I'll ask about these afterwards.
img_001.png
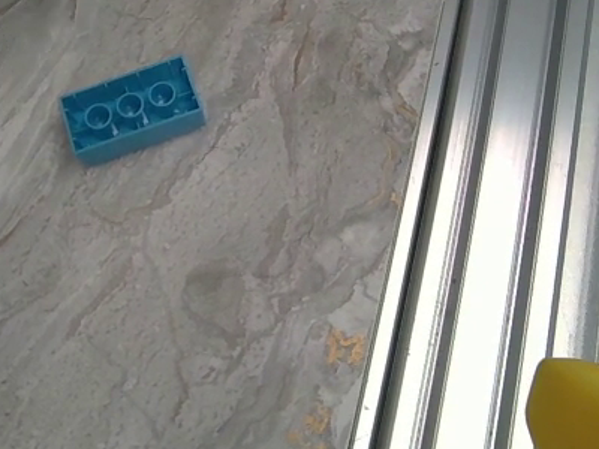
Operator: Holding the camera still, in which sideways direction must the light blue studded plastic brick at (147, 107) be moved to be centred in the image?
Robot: right
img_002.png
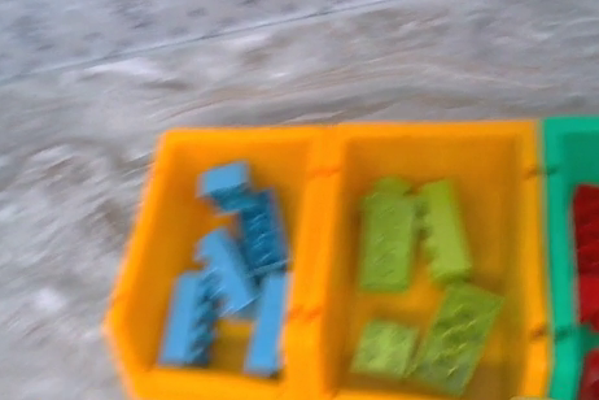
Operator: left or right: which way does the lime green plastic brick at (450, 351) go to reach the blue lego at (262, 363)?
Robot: left
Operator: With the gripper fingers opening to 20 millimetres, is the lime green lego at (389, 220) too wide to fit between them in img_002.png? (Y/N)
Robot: Y
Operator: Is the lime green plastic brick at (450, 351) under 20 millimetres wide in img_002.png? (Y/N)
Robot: N
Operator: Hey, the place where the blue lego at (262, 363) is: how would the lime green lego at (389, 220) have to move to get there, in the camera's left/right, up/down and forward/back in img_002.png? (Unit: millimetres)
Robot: left 82; down 88; back 19
